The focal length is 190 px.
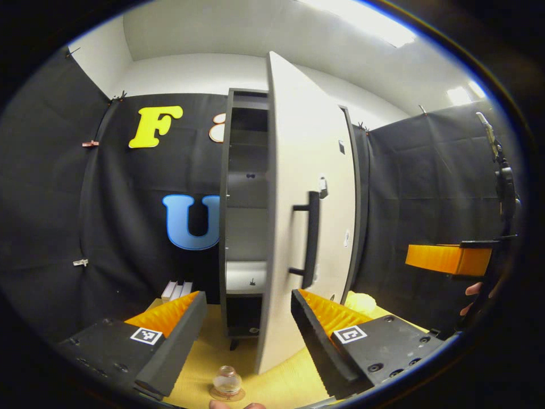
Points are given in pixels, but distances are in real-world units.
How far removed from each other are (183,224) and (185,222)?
0.61 inches

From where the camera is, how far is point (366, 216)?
47.72 inches

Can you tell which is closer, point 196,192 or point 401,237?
point 196,192

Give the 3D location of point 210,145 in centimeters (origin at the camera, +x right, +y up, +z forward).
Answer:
(-31.1, 35.0, 85.8)

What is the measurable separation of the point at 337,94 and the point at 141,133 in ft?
4.883

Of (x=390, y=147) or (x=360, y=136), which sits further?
(x=360, y=136)

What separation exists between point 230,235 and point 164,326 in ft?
2.069

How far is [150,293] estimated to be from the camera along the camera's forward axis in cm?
71.1

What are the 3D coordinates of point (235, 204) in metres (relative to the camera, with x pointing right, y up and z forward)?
(-0.146, 0.001, 0.703)

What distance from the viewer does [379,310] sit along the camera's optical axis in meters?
0.675

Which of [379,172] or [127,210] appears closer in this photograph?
[127,210]

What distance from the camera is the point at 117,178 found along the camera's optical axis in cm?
67.5

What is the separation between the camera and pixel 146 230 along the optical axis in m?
0.725

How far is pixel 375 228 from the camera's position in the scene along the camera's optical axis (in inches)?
45.18

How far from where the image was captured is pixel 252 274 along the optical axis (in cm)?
53.7

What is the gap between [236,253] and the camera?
69.7 cm

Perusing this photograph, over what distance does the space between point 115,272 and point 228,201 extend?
79.2 centimetres
